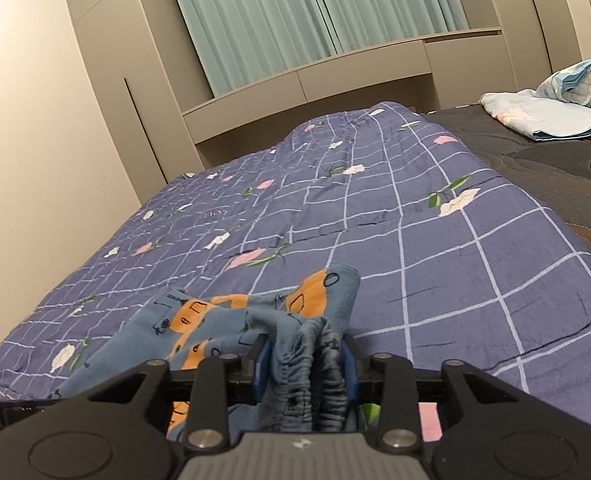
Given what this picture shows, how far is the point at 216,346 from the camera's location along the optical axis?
0.169 meters

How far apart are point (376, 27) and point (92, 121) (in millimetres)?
1838

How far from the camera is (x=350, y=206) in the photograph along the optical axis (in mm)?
411

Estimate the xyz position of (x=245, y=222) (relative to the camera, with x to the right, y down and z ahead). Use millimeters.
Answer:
(-79, -29, 521)

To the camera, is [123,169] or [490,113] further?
[123,169]

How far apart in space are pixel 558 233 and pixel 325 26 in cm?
206.4

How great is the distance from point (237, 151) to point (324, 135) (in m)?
1.121

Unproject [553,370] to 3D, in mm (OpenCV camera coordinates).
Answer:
(136, 66, 125)

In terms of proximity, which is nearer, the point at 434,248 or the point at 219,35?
the point at 434,248

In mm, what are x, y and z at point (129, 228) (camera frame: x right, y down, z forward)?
(-483, -41, 881)

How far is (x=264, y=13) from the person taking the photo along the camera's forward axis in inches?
70.31

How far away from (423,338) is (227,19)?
2.328m

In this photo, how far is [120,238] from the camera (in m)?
0.821

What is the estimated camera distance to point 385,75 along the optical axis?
4.837ft

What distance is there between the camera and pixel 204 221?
0.641 metres

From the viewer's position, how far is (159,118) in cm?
174.5

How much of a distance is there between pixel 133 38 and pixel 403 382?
2161 mm

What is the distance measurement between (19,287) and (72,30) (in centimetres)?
169.2

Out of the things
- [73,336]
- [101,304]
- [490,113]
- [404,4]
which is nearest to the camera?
[73,336]

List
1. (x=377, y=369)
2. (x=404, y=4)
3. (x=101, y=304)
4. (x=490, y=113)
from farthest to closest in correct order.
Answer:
(x=404, y=4) > (x=490, y=113) > (x=101, y=304) > (x=377, y=369)

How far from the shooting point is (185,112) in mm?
1729

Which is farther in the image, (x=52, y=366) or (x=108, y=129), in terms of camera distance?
(x=108, y=129)

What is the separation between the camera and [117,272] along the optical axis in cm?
55.7
